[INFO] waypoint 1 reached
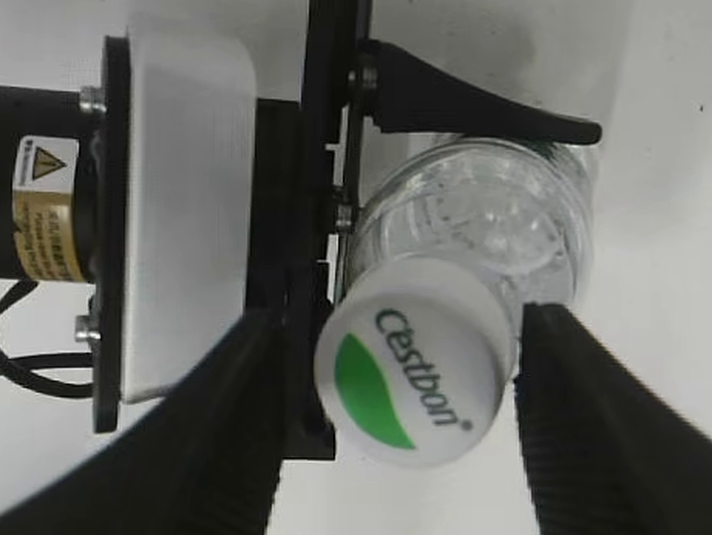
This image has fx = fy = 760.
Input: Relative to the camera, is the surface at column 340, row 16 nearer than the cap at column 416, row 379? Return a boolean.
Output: false
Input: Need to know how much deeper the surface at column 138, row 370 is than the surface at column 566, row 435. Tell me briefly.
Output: About 0.052 m.
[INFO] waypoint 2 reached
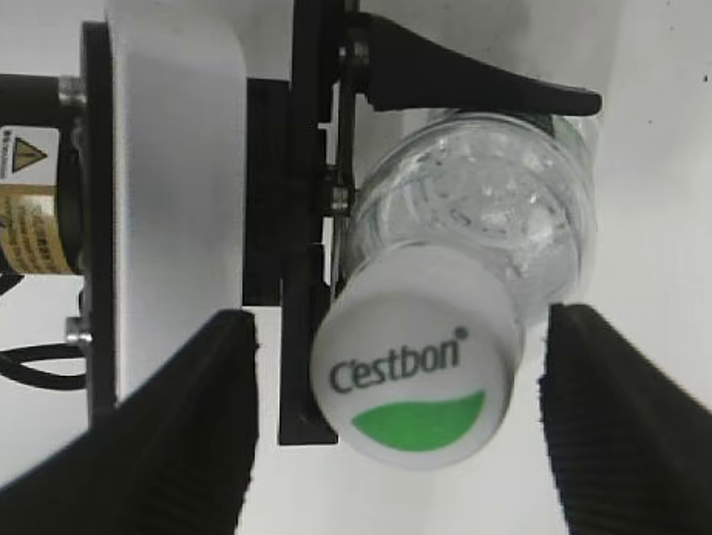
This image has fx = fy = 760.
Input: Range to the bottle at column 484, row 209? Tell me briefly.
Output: I'd say 0.161 m.
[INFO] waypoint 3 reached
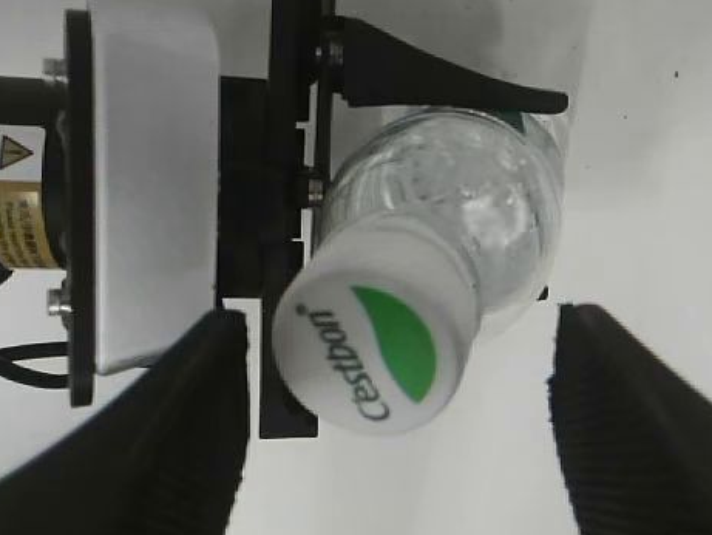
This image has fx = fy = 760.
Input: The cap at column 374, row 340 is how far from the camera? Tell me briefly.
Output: I'd estimate 0.119 m.
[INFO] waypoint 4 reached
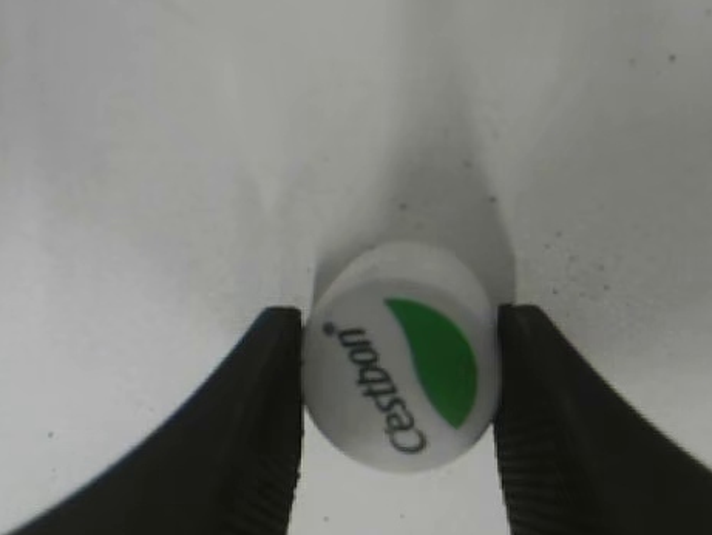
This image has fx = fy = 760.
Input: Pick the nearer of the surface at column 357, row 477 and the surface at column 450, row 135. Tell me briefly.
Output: The surface at column 450, row 135 is in front.
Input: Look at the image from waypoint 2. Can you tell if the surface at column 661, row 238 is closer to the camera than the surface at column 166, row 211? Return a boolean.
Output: false
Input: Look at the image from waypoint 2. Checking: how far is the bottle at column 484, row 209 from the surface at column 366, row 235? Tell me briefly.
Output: Around 0.029 m.
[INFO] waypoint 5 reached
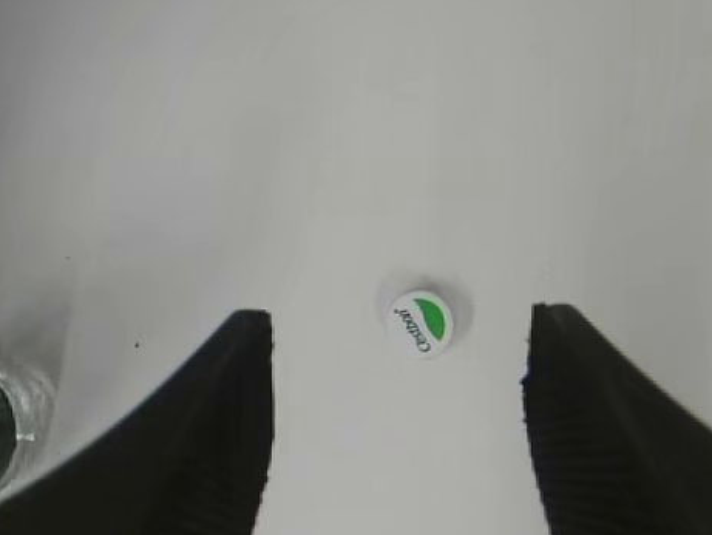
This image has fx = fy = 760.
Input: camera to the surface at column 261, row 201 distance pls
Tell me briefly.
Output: Its depth is about 0.363 m.
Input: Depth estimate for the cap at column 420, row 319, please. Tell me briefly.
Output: The cap at column 420, row 319 sits about 0.340 m away.
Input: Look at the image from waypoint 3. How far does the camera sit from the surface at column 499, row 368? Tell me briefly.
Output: Looks like 0.313 m.
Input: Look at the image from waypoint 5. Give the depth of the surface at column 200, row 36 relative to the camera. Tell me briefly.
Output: Somewhere near 0.374 m.
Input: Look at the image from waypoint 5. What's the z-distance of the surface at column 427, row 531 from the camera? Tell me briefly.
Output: Depth: 0.341 m.
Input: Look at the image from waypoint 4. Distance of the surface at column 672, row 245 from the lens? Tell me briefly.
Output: 0.114 m or so.
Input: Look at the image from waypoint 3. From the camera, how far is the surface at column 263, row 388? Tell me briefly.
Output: Roughly 0.245 m from the viewpoint.
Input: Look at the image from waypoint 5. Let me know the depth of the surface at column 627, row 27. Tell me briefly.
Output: It's roughly 0.341 m from the lens.
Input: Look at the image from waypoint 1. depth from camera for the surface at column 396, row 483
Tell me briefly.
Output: Close to 0.340 m.
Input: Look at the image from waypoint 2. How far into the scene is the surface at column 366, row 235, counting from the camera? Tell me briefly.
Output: Around 0.174 m.
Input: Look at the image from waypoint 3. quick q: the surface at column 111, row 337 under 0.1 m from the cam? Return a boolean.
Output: false
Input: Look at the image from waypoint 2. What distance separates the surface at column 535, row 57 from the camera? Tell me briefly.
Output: That's 0.260 m.
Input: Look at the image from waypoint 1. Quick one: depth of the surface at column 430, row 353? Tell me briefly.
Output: Looks like 0.116 m.
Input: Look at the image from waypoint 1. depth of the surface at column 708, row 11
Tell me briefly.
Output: 0.245 m or so.
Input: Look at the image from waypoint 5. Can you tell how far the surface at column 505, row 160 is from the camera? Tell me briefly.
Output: It's about 0.346 m away.
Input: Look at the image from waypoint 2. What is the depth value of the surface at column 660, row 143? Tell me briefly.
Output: Somewhere near 0.259 m.
